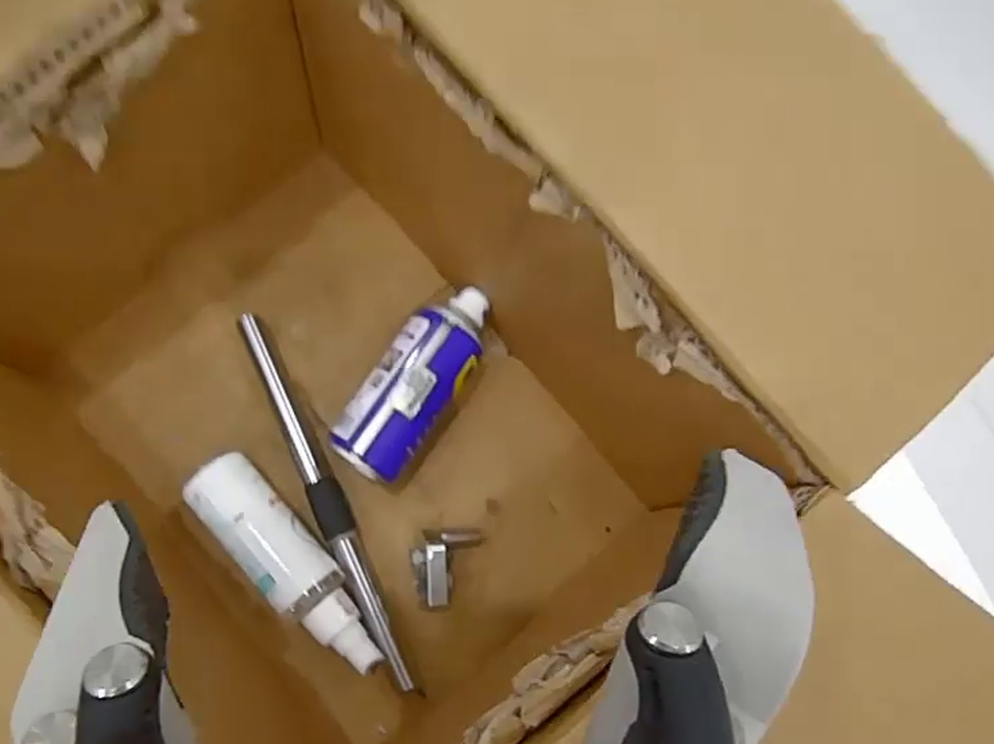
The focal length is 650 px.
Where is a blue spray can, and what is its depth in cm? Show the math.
Pixel: (433, 355)
Edges: (384, 356), (452, 404)
Size in the image = √((452 - 384)² + (404 - 356)²) = 83 px
Actual size ≈ 4.3 cm
Distance = focal length × actual size / size in the image = 650 × 4.3 / 83 = 33.7 cm
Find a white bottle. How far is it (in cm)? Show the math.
Pixel: (265, 538)
Edges: (205, 467), (373, 665)
Size in the image = √((373 - 205)² + (665 - 467)²) = 260 px
Actual size ≈ 12.9 cm
Distance = focal length × actual size / size in the image = 650 × 12.9 / 260 = 32.2 cm
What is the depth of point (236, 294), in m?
0.369
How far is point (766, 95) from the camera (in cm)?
21.8
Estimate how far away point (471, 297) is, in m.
0.344
